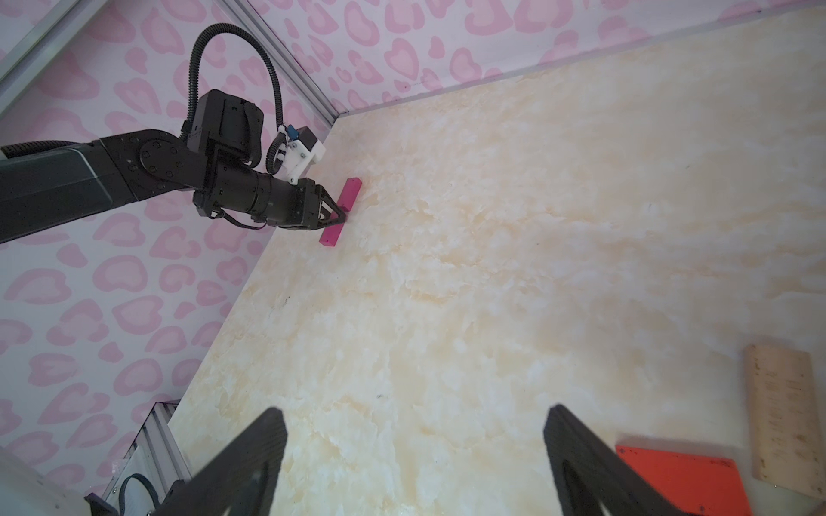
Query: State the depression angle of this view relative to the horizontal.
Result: 48°
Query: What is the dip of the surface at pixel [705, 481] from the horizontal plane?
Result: 1°
